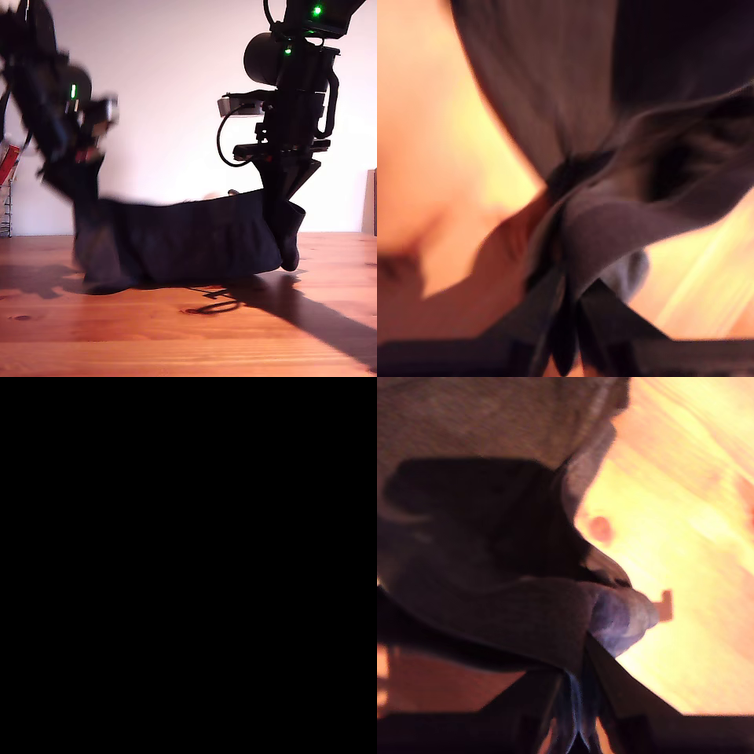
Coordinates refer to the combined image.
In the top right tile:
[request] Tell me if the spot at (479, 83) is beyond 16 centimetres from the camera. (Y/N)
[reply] Y
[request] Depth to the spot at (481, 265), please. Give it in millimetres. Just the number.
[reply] 203
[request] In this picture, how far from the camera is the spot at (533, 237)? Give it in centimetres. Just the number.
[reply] 20.7
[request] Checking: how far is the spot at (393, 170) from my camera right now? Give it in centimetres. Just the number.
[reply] 19.9
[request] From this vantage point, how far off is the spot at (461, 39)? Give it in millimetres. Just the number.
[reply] 207
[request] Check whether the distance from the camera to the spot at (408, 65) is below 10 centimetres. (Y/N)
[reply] N
